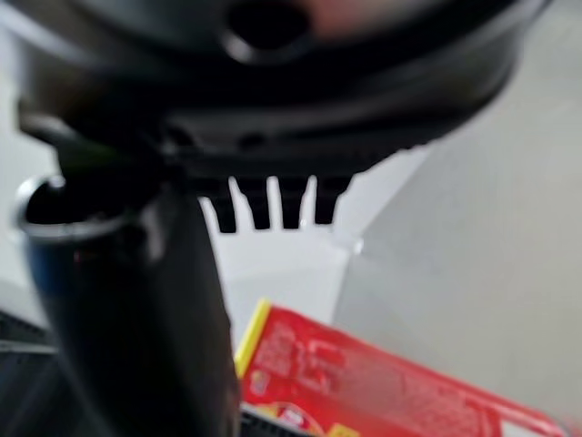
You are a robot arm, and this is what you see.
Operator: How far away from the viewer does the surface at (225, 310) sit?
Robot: Around 9.3 centimetres.
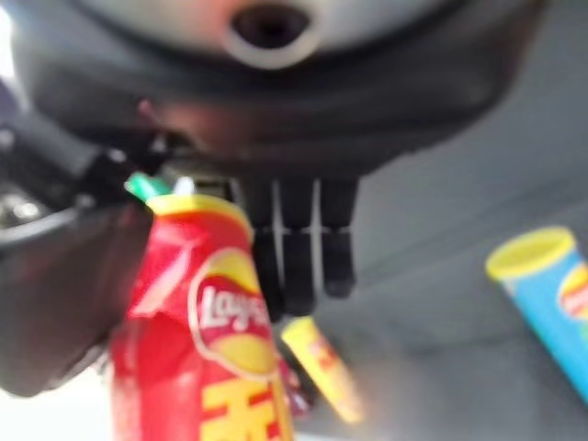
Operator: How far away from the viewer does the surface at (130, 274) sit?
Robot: Around 7.9 centimetres.
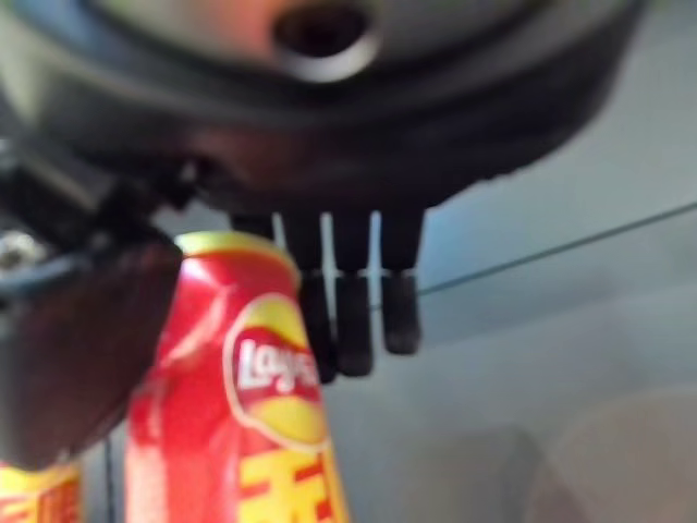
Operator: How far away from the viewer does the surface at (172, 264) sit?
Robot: Around 9.4 centimetres.
